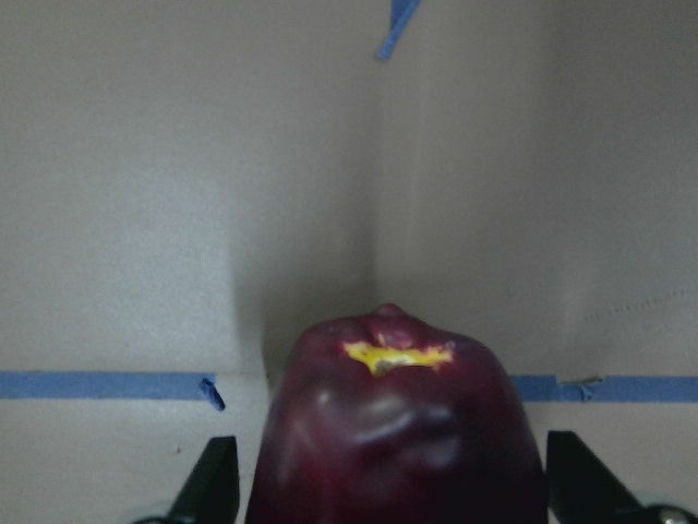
<question>How far is the point at <155, 43> located from the point at <417, 433> in inches? Answer in JSON.</question>
<answer>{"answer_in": 4.8}</answer>
<question>Nearer to camera: the point at <417, 433>, or the point at <464, 266>? Answer in JSON.</question>
<answer>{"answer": "point at <417, 433>"}</answer>
<question>Depth estimate for the point at <155, 43>, please. Measure in inches. Answer in JSON.</question>
<answer>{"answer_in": 5.3}</answer>
<question>How far away from the viewer does the point at <363, 30> sit in inches? Answer in JSON.</question>
<answer>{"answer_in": 5.3}</answer>
